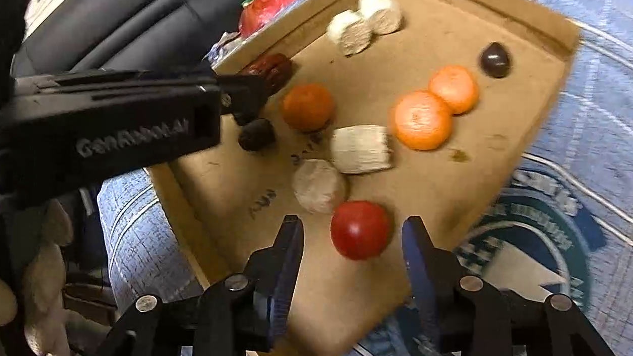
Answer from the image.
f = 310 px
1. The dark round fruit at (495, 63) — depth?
Approx. 0.200 m
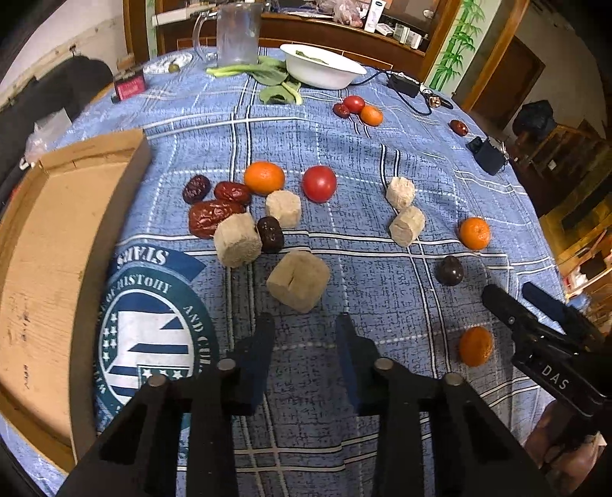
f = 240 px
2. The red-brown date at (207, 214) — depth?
Approx. 0.151 m
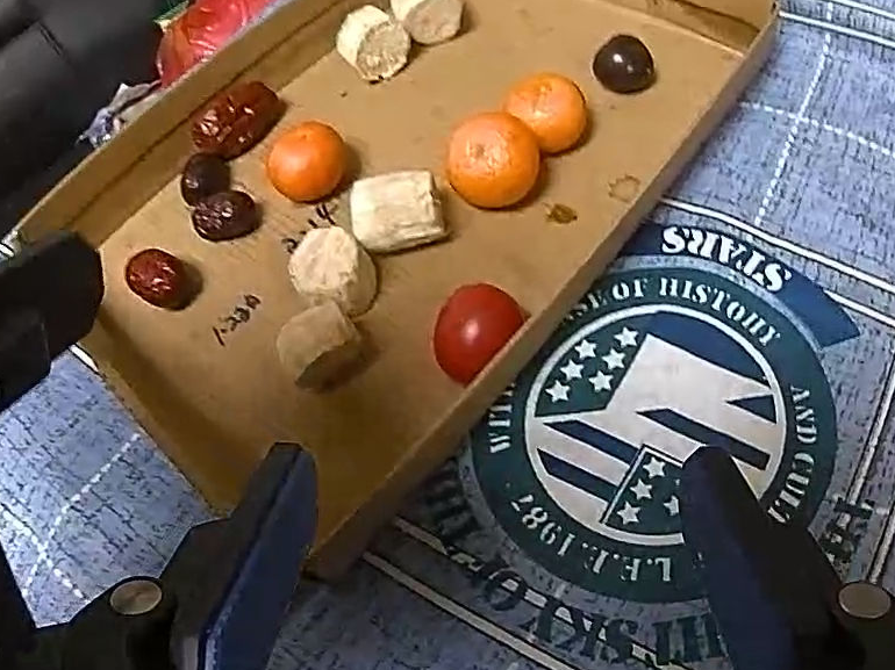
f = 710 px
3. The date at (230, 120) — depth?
Approx. 0.301 m
